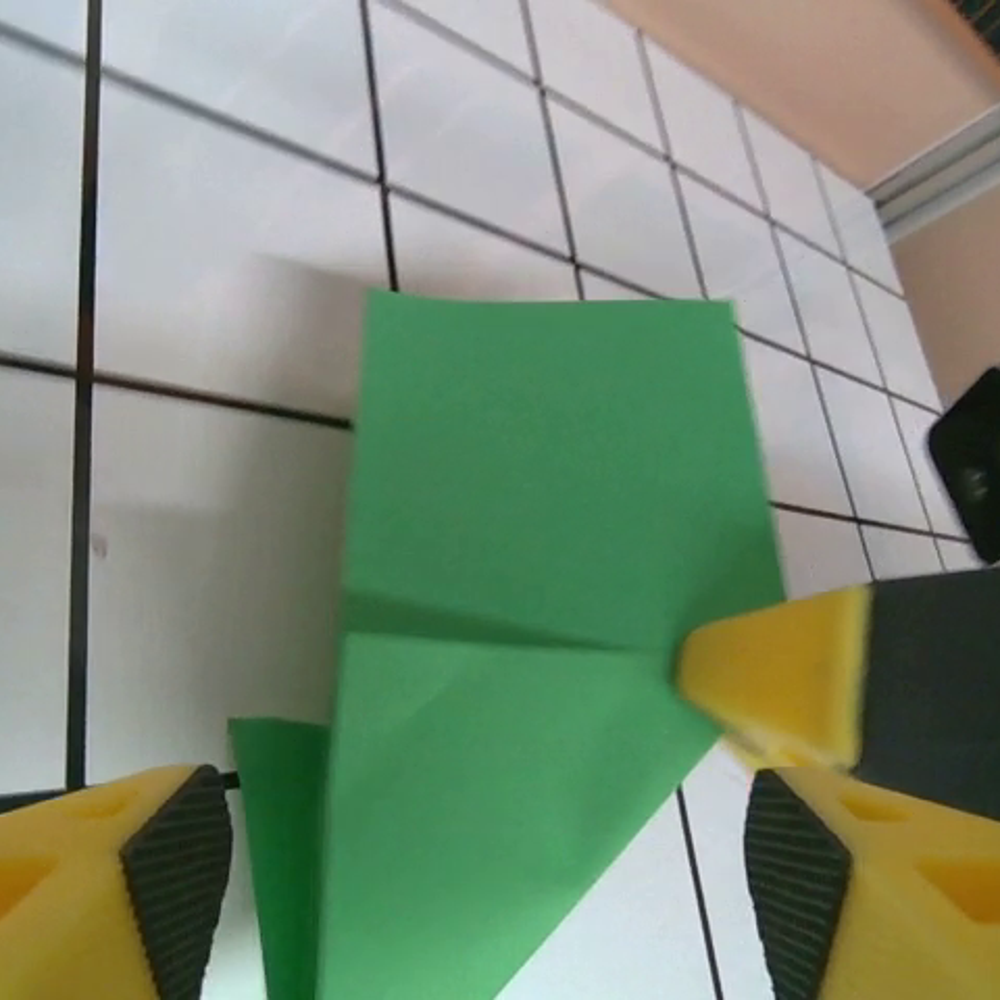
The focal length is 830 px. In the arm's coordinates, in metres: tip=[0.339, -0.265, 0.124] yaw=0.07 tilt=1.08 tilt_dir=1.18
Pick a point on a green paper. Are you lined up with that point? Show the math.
Green paper: at (501, 769)
Where the gripper would land if it went straight down: (131, 847)
Offset right in the picture ≈ 0.047 m
Offset up in the picture ≈ 0.014 m
Picture right, in the arm's axes = (cos(yaw), sin(yaw)) = (cos(0.07), sin(0.07)) = (0.998, 0.070)
Picture up, in the arm's axes = (-sin(yaw), cos(yaw)) = (-0.070, 0.998)
Move = offset right × picture right + offset up × picture up = 0.047 × (0.998, 0.070) + 0.014 × (-0.070, 0.998) = (0.046, 0.017) m
Target = tip + move = (0.339, -0.265) + (0.046, 0.017) = (0.385, -0.248) m
Length of the move = √(0.046² + 0.017²) = 0.049 m
Lined up (within 0.02 m)? 0.049 ≥ 0.02, so no
